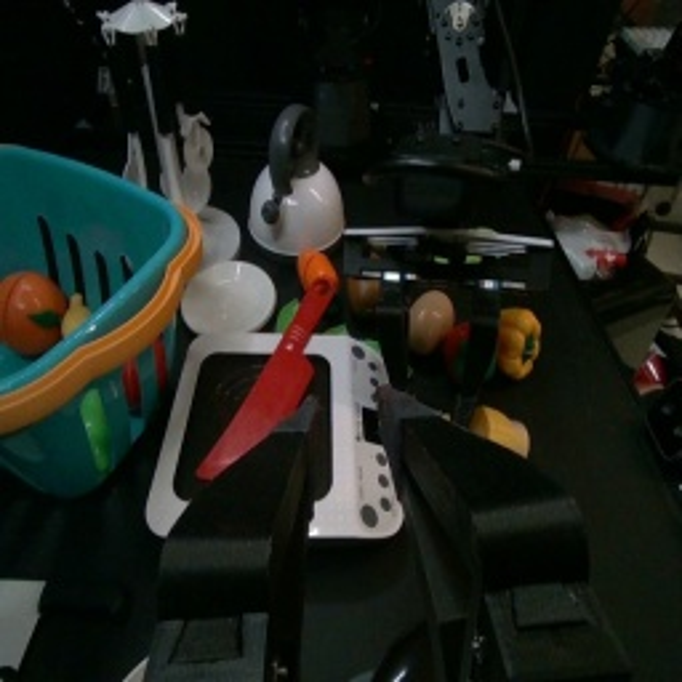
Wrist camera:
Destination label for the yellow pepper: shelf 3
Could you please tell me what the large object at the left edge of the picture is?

A teal basket with an orange rim

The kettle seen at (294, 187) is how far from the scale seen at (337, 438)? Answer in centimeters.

25 cm

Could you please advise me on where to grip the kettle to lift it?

By its dark top handle

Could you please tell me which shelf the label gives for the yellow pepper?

Shelf 3

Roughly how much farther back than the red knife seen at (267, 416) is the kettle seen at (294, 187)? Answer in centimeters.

16 cm

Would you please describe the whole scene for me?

A dark tabletop holds toy-like kitchen items, including a white kettle, a white bowl and a red knife resting on a white device with a black panel. A teal basket containing an orange fruit stands on the left, and an egg and a yellow pepper are on the right. Black gripper jaws reach in from the bottom.

